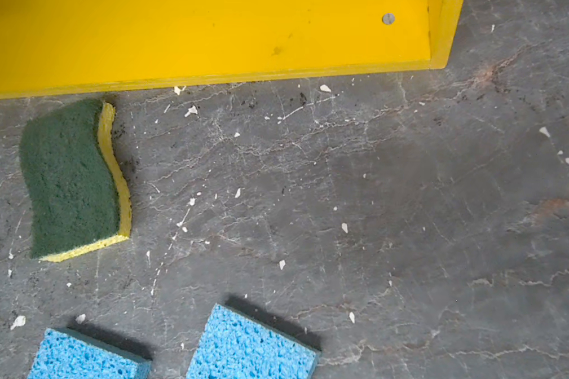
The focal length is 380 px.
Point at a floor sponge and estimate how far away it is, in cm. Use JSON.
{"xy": [77, 187], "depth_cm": 28.3}
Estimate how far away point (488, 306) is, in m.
0.242
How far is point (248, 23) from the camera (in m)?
0.310
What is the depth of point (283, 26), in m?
0.304
